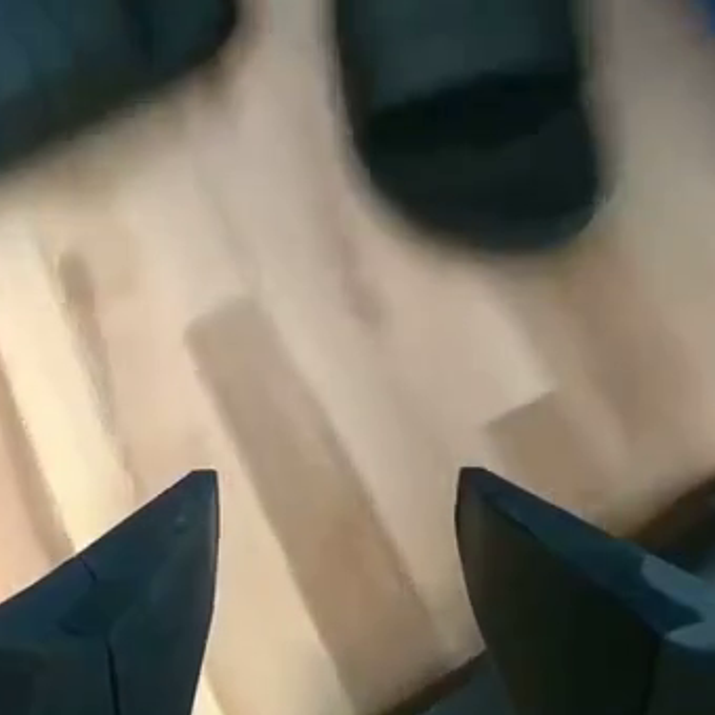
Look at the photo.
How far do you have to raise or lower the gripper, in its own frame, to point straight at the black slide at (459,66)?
0.077 metres up

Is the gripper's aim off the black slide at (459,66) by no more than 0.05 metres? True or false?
false

